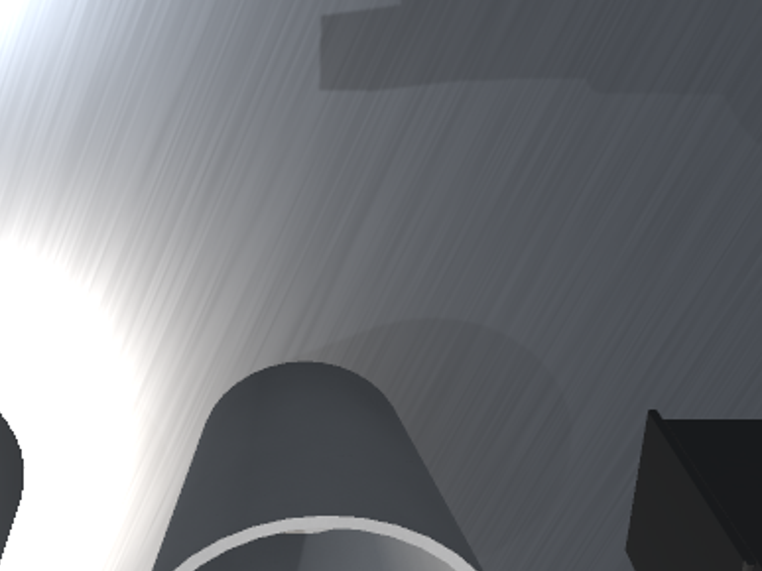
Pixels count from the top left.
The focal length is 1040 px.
### How far is the cup at (306, 477) in front of your fingers, counting only the gripper's forward direction?
(A) 10.1 centimetres (B) 21.7 centimetres
A

### The spot at pixel (213, 32), left of the hand or right of it?
(A) left (B) right
A

### How far laterally do the gripper fingers have to travel to be aligned with the cup at (306, 477) (centimetres)?
right 0.8 centimetres

### Find how much the spot at pixel (213, 32) is above or below the end effector axis, per the wrist camera. In centimetres, please.
up 1.4 centimetres

### Depth to the spot at pixel (213, 32), please.
(A) 56.8 centimetres (B) 124.2 centimetres (C) 26.0 centimetres (D) 271.5 centimetres
C

